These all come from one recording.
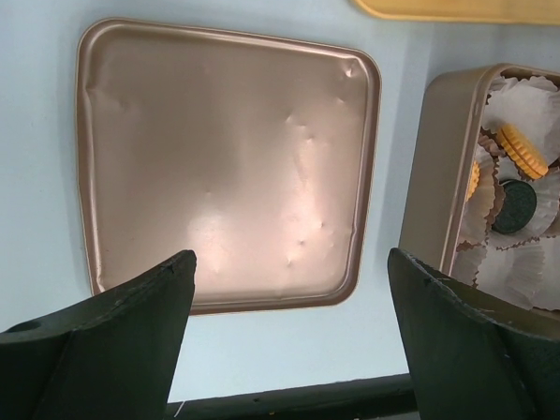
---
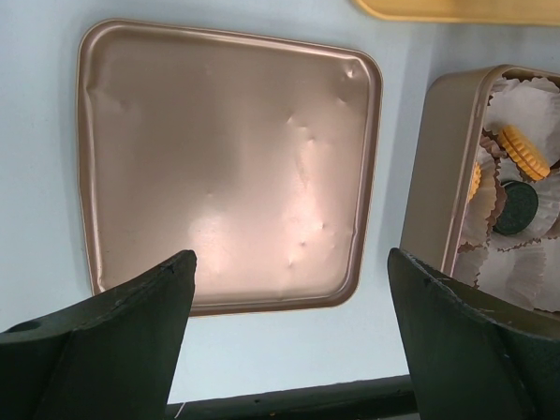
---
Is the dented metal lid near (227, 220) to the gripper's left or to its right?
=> left
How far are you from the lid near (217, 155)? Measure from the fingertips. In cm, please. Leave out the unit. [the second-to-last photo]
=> 11.7
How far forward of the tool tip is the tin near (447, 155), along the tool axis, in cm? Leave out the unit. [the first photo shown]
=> 10.6
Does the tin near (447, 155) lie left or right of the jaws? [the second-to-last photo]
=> right
